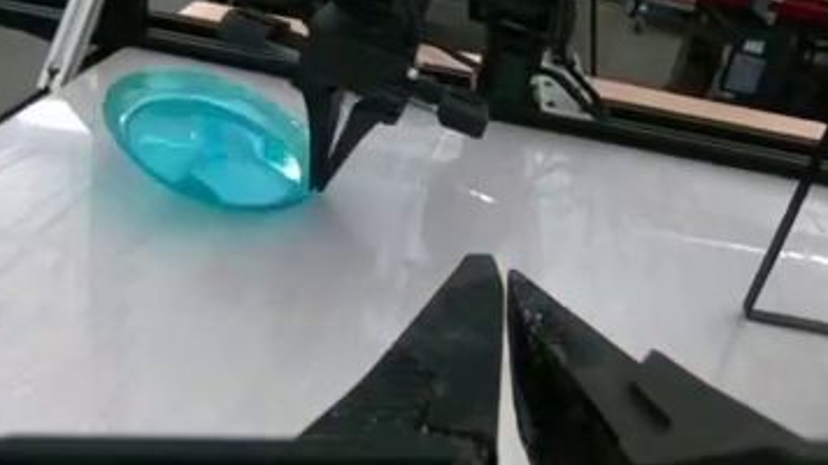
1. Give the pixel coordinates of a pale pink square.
Pale pink square not visible
